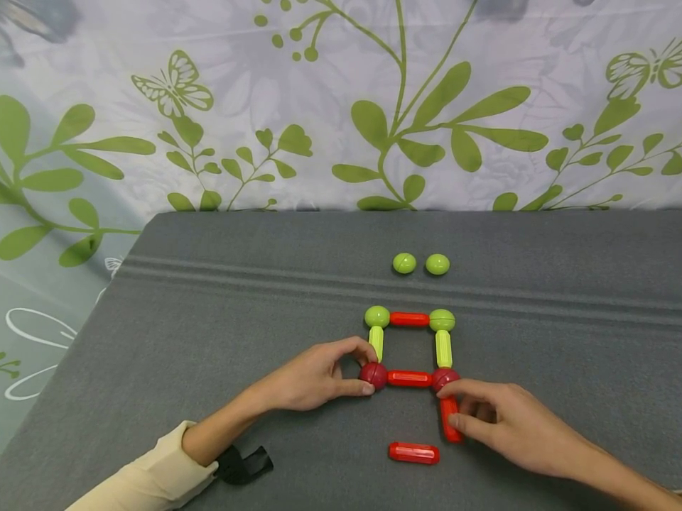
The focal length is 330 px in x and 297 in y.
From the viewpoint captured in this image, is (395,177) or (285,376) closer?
(285,376)

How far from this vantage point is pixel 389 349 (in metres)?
0.441

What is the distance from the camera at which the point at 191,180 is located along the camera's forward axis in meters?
0.621

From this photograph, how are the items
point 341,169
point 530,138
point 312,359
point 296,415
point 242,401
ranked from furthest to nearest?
point 341,169 > point 530,138 > point 296,415 > point 312,359 > point 242,401

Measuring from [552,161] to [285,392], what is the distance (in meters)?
0.509

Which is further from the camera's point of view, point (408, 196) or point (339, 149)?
point (408, 196)

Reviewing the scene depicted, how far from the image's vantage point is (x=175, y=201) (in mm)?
666

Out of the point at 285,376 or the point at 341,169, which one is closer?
the point at 285,376

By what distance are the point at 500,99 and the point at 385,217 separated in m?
0.263

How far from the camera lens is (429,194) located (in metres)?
0.580

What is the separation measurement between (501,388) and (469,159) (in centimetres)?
36.2

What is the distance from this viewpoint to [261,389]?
33.6 cm

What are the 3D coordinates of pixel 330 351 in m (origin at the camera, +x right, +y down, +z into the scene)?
(-0.011, 0.119, 0.374)

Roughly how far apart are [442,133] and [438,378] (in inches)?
14.53

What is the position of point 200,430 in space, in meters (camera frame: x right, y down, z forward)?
(-0.131, 0.181, 0.315)

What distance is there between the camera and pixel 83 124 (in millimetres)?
516

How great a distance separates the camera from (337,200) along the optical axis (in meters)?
0.616

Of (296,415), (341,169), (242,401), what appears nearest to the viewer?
(242,401)

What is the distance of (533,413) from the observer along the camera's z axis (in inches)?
11.68

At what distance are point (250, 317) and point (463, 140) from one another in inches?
16.71

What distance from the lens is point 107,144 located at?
0.564 m

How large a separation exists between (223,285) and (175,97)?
1.000 ft

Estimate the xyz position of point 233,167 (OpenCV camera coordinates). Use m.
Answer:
(-0.180, -0.165, 0.568)
